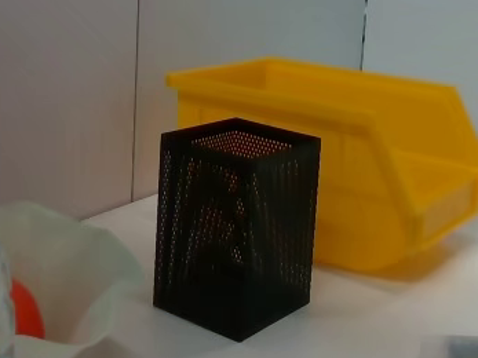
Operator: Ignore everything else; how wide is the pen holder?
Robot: 3.8 in
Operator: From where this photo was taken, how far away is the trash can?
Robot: 22.7 in
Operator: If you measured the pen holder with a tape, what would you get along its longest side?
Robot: 5.5 in
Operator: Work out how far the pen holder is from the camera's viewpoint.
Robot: 18.8 in
